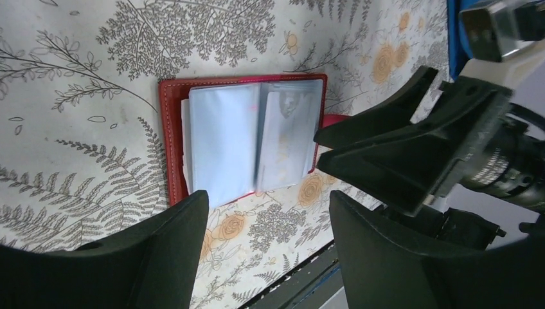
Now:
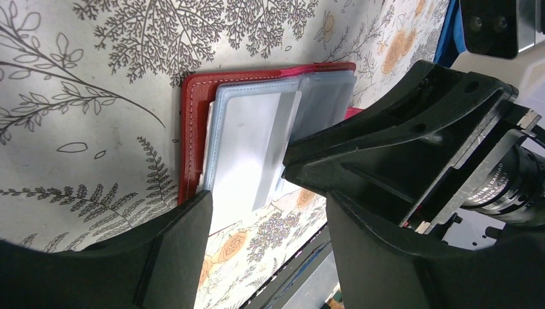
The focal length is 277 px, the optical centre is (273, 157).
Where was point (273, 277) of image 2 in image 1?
[287, 277]
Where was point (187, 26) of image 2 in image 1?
[166, 46]
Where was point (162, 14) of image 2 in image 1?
[148, 39]
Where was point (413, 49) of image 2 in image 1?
[411, 61]
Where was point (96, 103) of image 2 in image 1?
[110, 92]
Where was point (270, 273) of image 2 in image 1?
[283, 271]
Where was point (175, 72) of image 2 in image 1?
[160, 75]
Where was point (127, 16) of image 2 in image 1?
[126, 41]
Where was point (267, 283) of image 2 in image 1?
[281, 282]
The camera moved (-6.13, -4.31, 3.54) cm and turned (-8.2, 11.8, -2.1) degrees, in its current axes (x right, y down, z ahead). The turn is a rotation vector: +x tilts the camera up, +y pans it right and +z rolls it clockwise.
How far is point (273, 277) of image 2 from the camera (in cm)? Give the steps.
In image 1: (287, 277)
Lens distortion: small
With the camera's turn undone = (287, 277) rotated by (8.2, -11.8, 2.1) degrees = (227, 233)
Disparity in x = 227 − 273 = -46 px
Pixels from centre = 227 − 273 = -46 px
Depth = (focal length × move right − pixels from centre × move ahead) ÷ disparity = (277 × (-6.13) − (-46) × 3.54) ÷ (-46) = (-1698.01 − (-162.84)) ÷ (-46) = -1535.17 ÷ (-46) = 33.4 cm
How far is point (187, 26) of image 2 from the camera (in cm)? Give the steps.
In image 1: (166, 46)
Lens distortion: small
With the camera's turn undone = (166, 46) rotated by (8.2, -11.8, 2.1) degrees = (87, -26)
Disparity in x = 87 − 187 = -100 px
Pixels from centre = 87 − 273 = -186 px
Depth = (focal length × move right − pixels from centre × move ahead) ÷ disparity = (277 × (-6.13) − (-186) × 3.54) ÷ (-100) = (-1698.01 − (-658.44)) ÷ (-100) = -1039.57 ÷ (-100) = 10.4 cm
